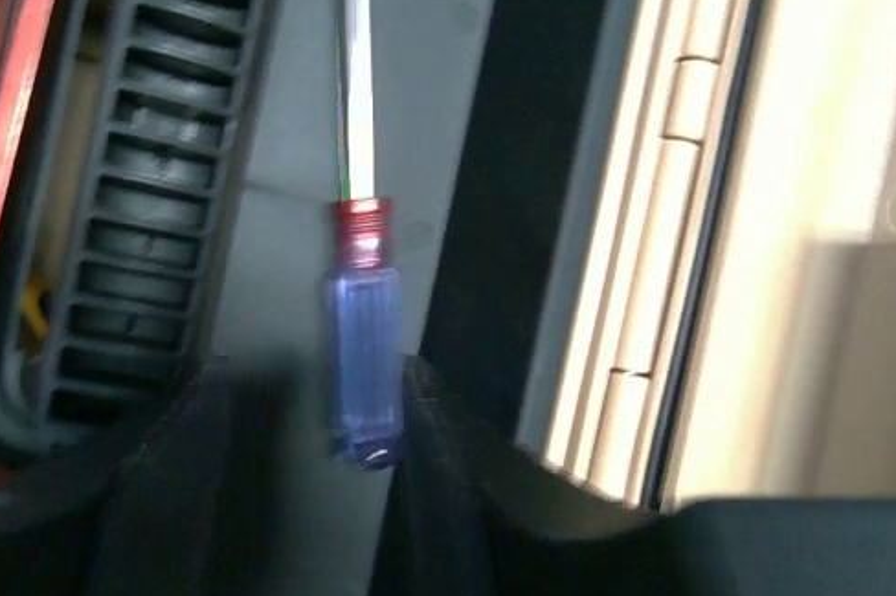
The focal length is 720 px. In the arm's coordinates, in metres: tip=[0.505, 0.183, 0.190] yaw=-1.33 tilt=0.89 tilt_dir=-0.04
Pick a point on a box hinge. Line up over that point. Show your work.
Box hinge: at (711, 118)
Going straight down, the gripper lands at: (262, 347)
Offset right in the image ≈ 0.096 m
Offset up in the image ≈ 0.059 m
Image right, in the arm's axes = (cos(yaw), sin(yaw)) = (cos(-1.33), sin(-1.33)) = (0.238, -0.971)
Image up, in the arm's axes = (-sin(yaw), cos(yaw)) = (0.971, 0.238)
Move = offset right * image right + offset up * image up = 0.096 * (0.238, -0.971) + 0.059 * (0.971, 0.238) = (0.080, -0.079) m
Goal = tip + move = (0.505, 0.183) + (0.080, -0.079) = (0.585, 0.104) m
Length of the move = sqrt(0.080^2 + (-0.079)^2) = 0.112 m
Lined up to begin with (within 0.02 m)? 0.112 >= 0.02, so no
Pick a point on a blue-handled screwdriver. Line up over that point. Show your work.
Blue-handled screwdriver: at (362, 347)
Going straight down, the gripper lands at: (262, 347)
Offset right in the image ≈ 0.026 m
Offset up in the image ≈ 0.000 m
Image right, in the arm's axes = (cos(yaw), sin(yaw)) = (cos(-1.33), sin(-1.33)) = (0.238, -0.971)
Image up, in the arm's axes = (-sin(yaw), cos(yaw)) = (0.971, 0.238)
Move = offset right * image right + offset up * image up = 0.026 * (0.238, -0.971) + 0.000 * (0.971, 0.238) = (0.006, -0.025) m
Goal = tip + move = (0.505, 0.183) + (0.006, -0.025) = (0.511, 0.158) m
Length of the move = sqrt(0.006^2 + (-0.025)^2) = 0.026 m
Lined up to begin with (within 0.02 m)? 0.026 >= 0.02, so no
